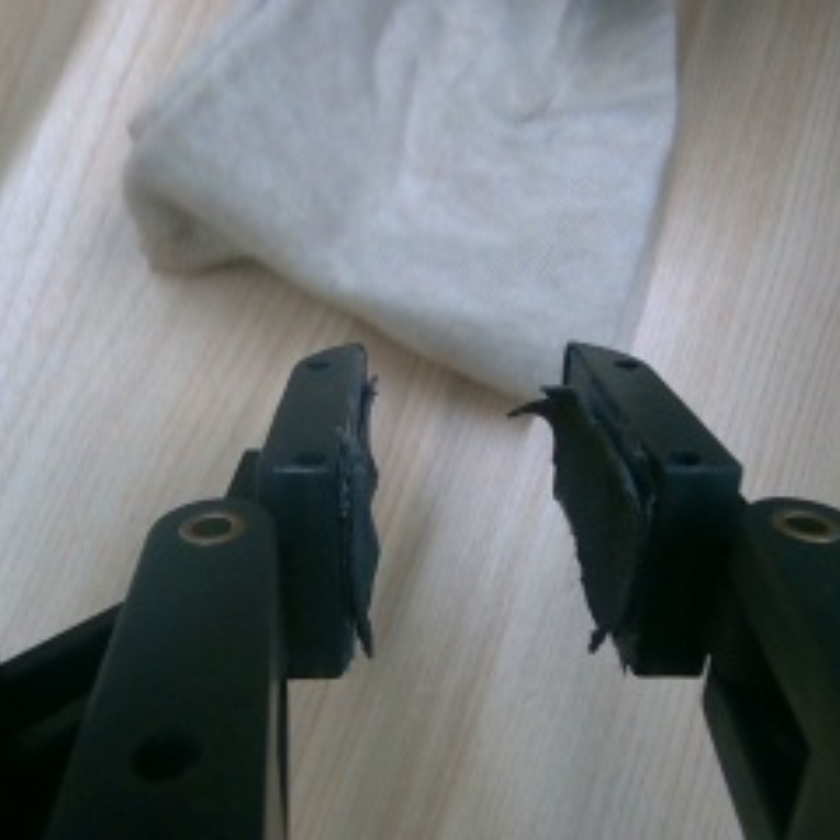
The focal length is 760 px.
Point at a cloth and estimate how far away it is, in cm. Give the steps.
Position in the image: (400, 148)
Edges: (127, 197), (656, 197)
Apparent span = 656 - 127 = 529 px
Physical span: about 9.3 cm
Depth = focal length * physical span / apparent span = 760 * 9.3 / 529 = 13.4 cm
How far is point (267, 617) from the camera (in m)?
0.063
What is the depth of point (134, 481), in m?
0.136
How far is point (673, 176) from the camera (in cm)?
16.6
